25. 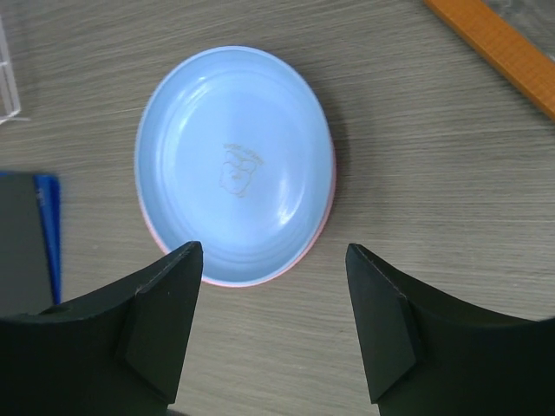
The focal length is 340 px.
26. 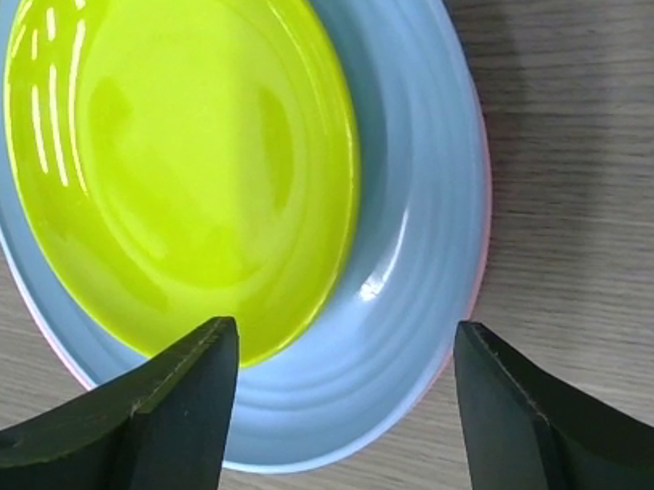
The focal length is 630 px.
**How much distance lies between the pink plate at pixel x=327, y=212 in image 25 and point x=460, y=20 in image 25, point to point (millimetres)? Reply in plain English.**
It's about 157 millimetres.

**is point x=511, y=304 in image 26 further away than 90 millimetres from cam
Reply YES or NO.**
YES

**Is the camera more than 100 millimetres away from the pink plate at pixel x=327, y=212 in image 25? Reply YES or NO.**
YES

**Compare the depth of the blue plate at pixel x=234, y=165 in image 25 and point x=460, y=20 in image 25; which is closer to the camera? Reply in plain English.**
Point x=460, y=20 in image 25.

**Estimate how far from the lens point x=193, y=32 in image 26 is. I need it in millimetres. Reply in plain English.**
200 millimetres from the camera.

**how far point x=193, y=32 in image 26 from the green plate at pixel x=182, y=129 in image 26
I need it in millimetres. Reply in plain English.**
~31 millimetres

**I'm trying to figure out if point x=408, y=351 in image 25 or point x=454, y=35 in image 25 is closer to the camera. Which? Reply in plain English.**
Point x=408, y=351 in image 25 is nearer.

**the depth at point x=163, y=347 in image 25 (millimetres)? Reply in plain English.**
Roughly 99 millimetres from the viewpoint.

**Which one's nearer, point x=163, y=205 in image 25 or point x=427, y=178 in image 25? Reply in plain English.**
I'd say point x=427, y=178 in image 25.

